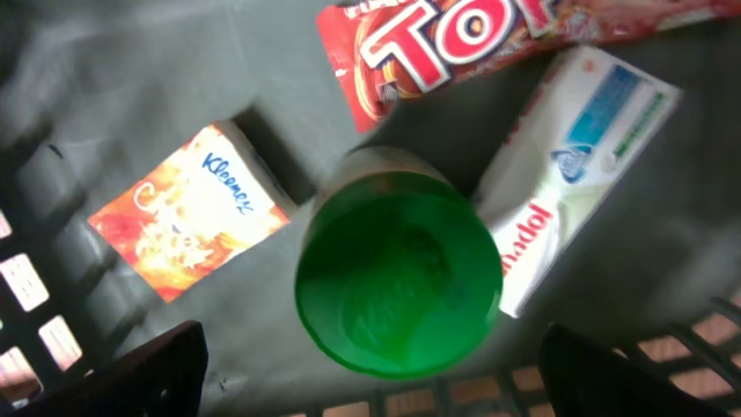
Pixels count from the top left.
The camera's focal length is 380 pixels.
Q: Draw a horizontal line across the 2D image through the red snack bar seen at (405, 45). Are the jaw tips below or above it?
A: below
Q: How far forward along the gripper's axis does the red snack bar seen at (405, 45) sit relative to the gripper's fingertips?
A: 89 mm
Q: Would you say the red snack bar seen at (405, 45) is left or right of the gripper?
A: right
